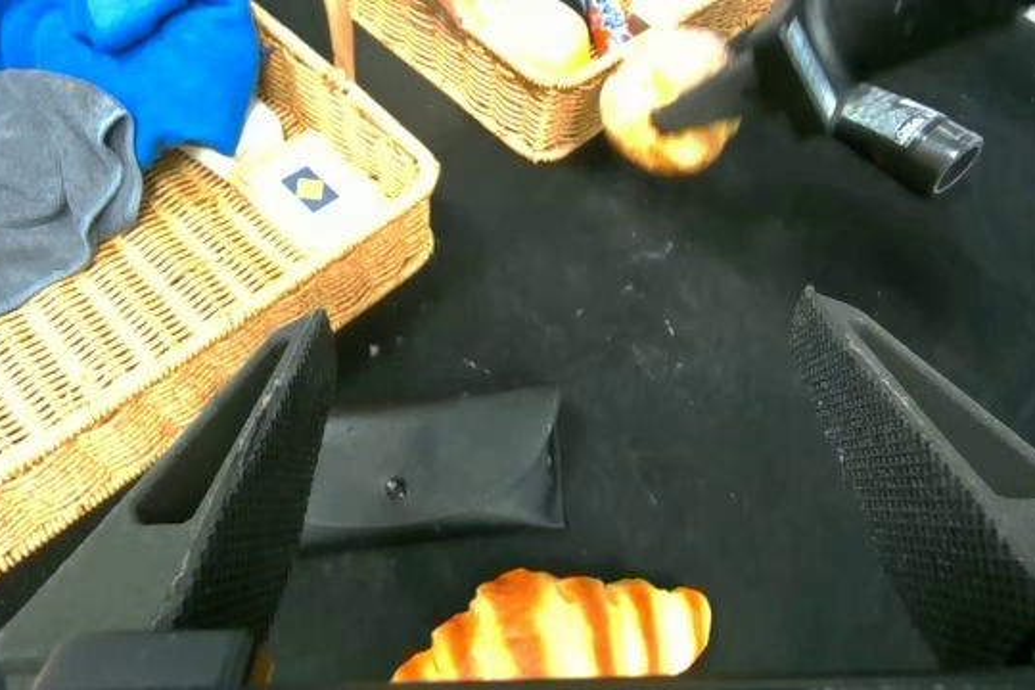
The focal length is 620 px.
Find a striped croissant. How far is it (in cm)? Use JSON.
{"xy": [545, 625], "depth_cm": 25.2}
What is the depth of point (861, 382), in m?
0.095
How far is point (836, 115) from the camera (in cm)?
25.9
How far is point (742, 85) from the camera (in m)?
0.275
